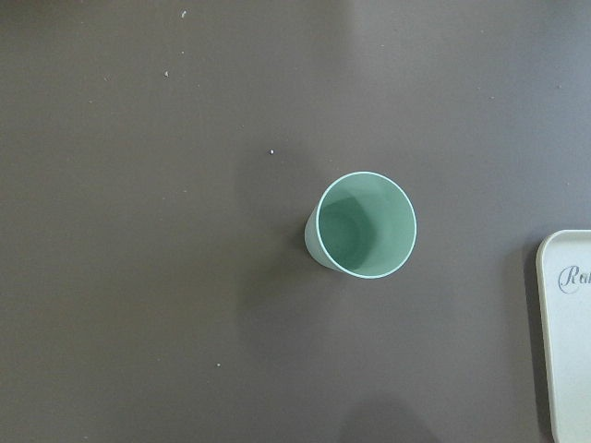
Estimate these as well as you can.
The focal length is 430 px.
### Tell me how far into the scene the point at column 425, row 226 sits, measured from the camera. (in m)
0.405

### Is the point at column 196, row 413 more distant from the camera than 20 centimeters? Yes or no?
Yes.

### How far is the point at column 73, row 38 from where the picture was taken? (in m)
0.364

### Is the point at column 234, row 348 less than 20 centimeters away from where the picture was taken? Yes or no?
No.

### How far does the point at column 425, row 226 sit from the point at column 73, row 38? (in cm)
35.2

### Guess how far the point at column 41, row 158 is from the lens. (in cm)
34.5

